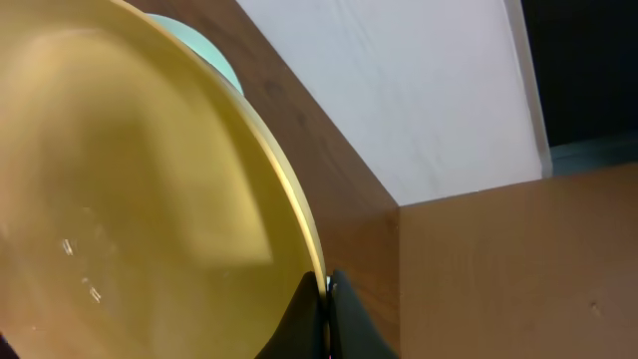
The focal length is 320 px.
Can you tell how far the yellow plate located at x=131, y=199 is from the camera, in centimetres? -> 11.9 cm, roughly.
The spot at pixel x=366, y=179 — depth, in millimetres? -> It's roughly 800 mm from the lens.
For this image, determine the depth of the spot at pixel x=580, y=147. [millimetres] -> Roughly 722 mm.
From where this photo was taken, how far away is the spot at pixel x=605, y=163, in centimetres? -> 72.6 cm or so.
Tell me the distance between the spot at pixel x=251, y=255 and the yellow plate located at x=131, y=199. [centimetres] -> About 5.2 cm.
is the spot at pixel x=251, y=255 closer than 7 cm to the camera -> No
